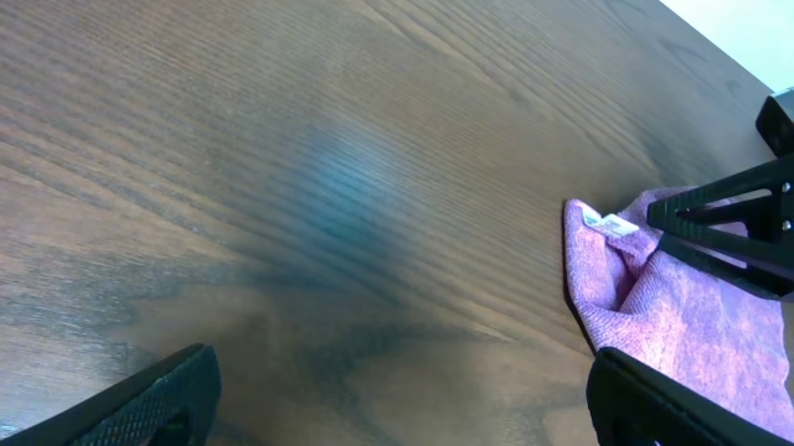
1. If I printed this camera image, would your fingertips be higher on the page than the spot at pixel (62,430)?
Yes.
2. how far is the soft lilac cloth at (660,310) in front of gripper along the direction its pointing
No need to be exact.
14 centimeters.
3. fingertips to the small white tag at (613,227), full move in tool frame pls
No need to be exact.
Right 15 centimeters, down 5 centimeters, forward 17 centimeters.
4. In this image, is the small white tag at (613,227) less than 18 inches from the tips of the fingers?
Yes.
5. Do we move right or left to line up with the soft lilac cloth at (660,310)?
Right.
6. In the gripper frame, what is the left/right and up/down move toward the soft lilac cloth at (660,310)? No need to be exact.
Right 17 centimeters, down 9 centimeters.
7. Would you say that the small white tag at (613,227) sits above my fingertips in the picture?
Yes.
